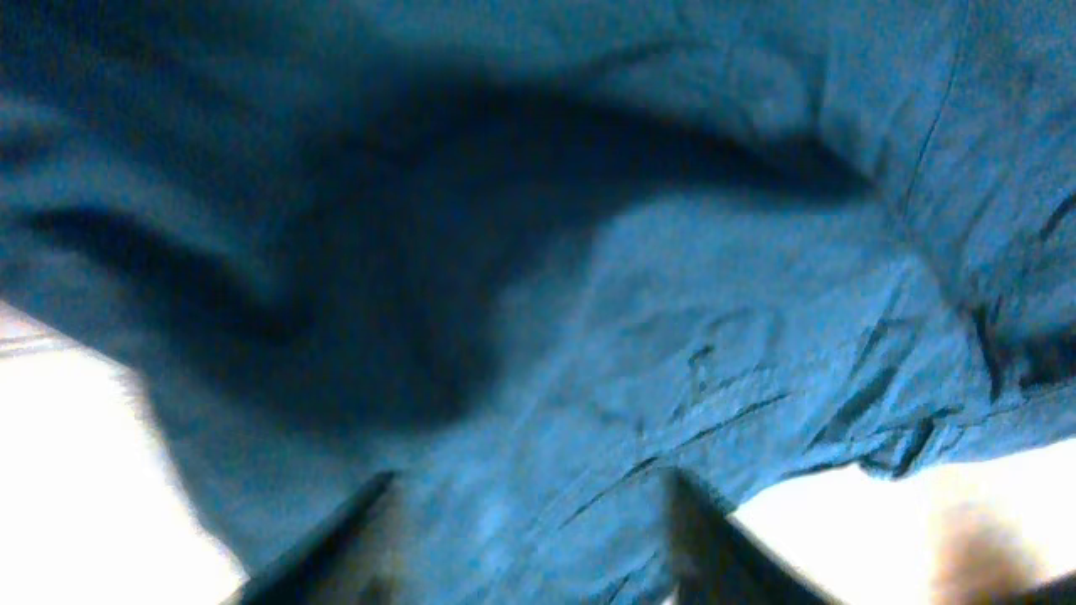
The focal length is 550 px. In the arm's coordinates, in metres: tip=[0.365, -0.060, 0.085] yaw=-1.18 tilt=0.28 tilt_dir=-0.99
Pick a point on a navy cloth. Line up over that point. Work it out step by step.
Navy cloth: at (525, 251)
Spot straight below the gripper: (461, 305)
Offset right in the image ~ 0.021 m
Offset up in the image ~ 0.016 m
Image right, in the arm's axes = (cos(yaw), sin(yaw)) = (cos(-1.18), sin(-1.18)) = (0.381, -0.925)
Image up, in the arm's axes = (-sin(yaw), cos(yaw)) = (0.925, 0.381)
Move = offset right * image right + offset up * image up = 0.021 * (0.381, -0.925) + 0.016 * (0.925, 0.381) = (0.023, -0.013) m
Target = tip + move = (0.365, -0.060) + (0.023, -0.013) = (0.388, -0.073) m
Length of the move = sqrt(0.023**2 + (-0.013)**2) = 0.026 m
Lined up before moving (within 0.02 m)? 0.026 >= 0.02, so no
